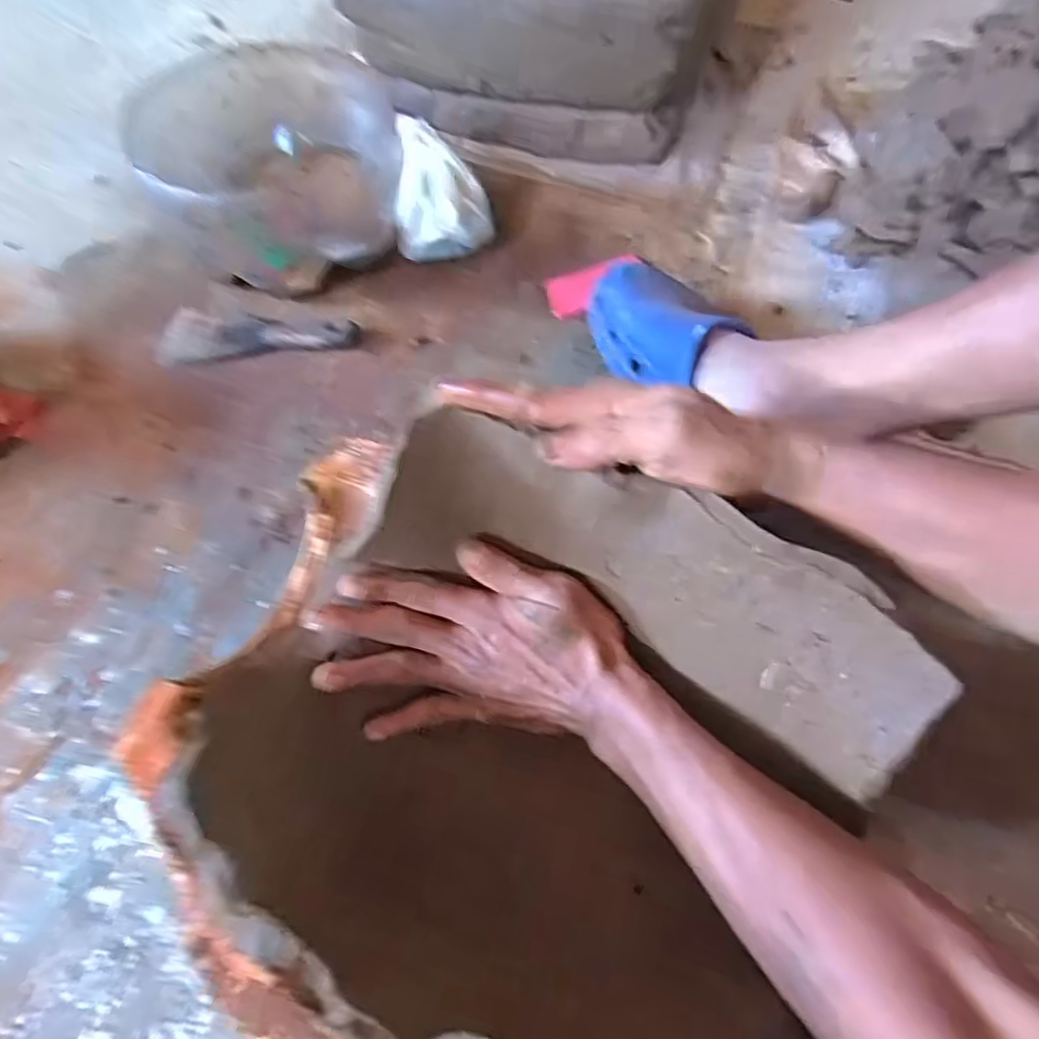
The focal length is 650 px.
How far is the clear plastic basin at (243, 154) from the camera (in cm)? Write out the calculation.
Endpoints: (122, 147), (400, 147)
Actual span ≈ 27.9 cm
Span in pixels = 400 - 122 = 278 px
Distance = focal length × actual span / span in pixels = 650 × 27.9 / 278 = 65.2 cm
